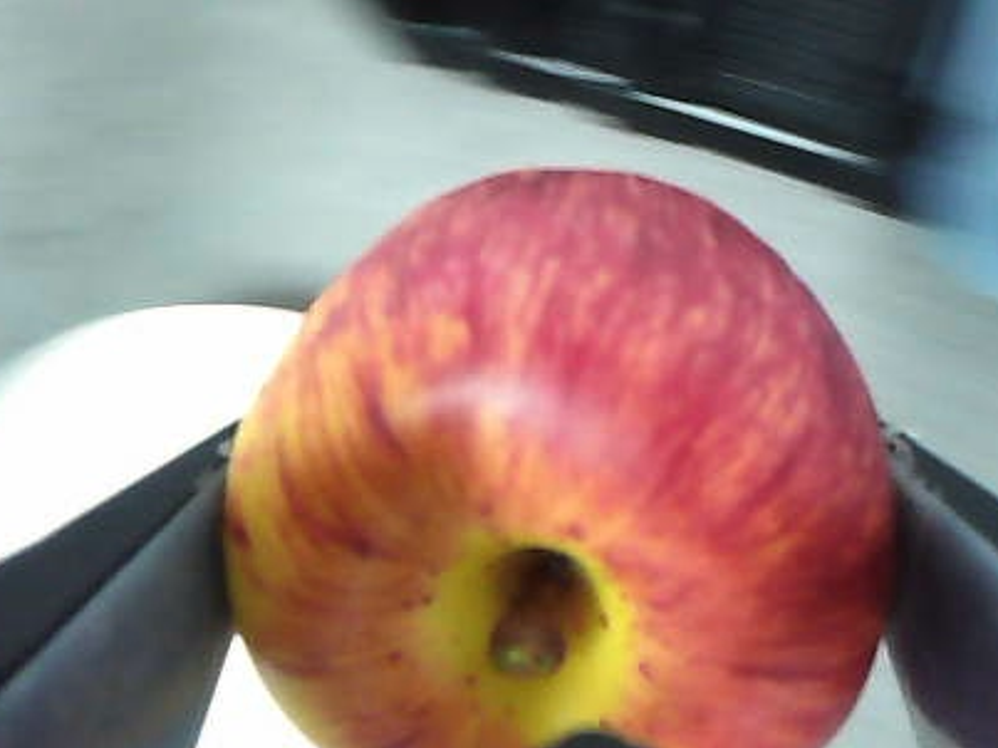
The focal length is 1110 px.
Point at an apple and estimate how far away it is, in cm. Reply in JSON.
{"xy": [555, 489], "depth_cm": 9.4}
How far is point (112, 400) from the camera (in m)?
0.365
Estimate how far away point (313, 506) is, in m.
0.098
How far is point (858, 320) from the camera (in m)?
0.344
